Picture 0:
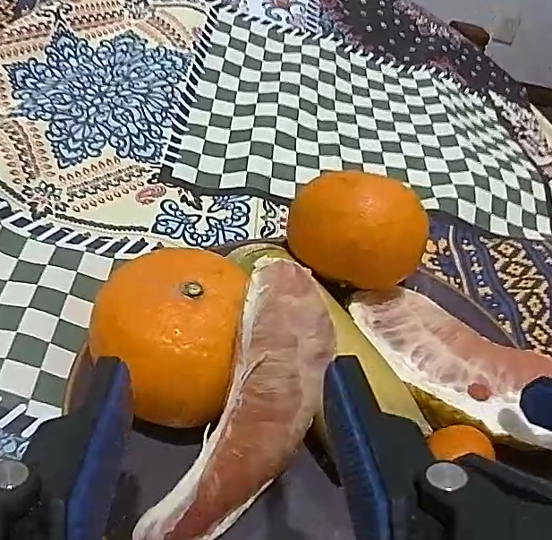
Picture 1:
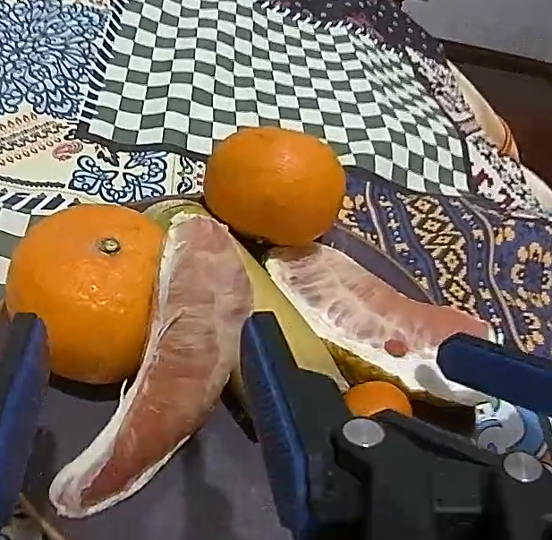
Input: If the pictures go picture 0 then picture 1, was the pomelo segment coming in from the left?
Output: no
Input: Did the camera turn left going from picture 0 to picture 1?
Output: no
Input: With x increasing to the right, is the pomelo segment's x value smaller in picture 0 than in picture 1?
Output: no
